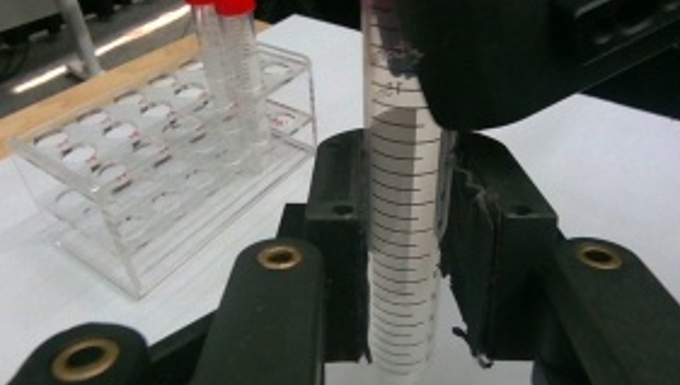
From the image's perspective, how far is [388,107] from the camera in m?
0.083

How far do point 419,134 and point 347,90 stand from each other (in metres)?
0.359

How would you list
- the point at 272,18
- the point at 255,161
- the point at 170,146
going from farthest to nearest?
the point at 272,18
the point at 255,161
the point at 170,146

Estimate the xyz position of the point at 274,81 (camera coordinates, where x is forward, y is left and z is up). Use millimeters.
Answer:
(313, 39, 67)

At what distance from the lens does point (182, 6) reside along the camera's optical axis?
224.5 cm

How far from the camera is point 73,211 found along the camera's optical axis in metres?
0.308

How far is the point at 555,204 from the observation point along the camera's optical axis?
1.041ft

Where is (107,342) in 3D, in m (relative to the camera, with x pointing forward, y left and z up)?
(0.061, 0.026, -0.017)

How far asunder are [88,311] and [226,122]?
0.120m

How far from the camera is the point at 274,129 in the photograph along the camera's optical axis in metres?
0.343

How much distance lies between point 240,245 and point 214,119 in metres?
0.074

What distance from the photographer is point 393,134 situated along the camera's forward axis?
0.085 metres

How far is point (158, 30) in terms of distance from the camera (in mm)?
2066

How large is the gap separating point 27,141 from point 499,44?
0.272 m

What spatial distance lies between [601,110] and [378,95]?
1.215 ft

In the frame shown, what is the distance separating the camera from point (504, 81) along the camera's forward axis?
0.071m

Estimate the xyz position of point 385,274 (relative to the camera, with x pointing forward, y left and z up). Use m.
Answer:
(0.101, -0.009, -0.016)

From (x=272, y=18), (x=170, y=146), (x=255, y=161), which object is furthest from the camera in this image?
(x=272, y=18)

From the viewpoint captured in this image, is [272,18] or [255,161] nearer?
[255,161]

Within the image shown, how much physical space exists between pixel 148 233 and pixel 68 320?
2.26 inches

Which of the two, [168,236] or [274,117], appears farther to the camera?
[274,117]

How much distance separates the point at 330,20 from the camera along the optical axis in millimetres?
1452

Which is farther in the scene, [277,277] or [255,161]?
[255,161]
